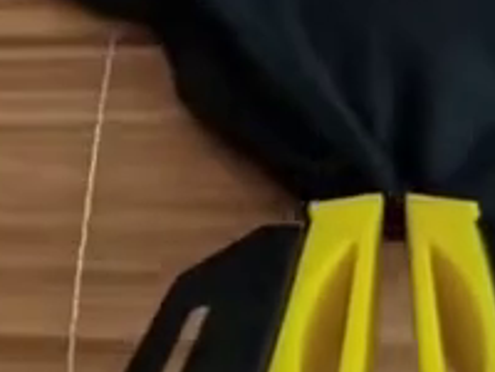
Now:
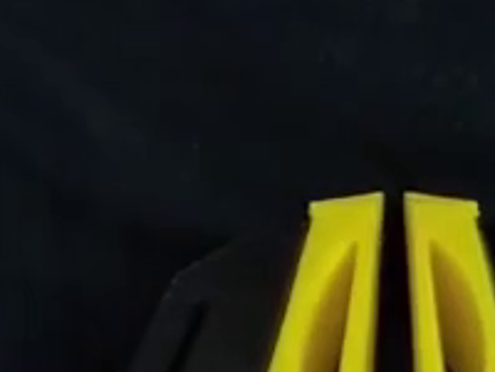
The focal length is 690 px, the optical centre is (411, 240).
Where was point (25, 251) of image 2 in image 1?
out of view
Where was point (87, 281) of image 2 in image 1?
out of view
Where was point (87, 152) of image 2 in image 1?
out of view
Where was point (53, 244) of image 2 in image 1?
out of view
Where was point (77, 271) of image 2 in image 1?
out of view
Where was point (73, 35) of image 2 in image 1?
out of view
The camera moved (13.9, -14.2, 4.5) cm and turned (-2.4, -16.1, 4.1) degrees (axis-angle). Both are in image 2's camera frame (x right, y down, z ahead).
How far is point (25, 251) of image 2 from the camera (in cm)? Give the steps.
In image 1: out of view, so can't triangulate
Depth: about 23.1 cm
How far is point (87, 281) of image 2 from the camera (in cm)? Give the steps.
In image 1: out of view, so can't triangulate
Depth: about 22.4 cm
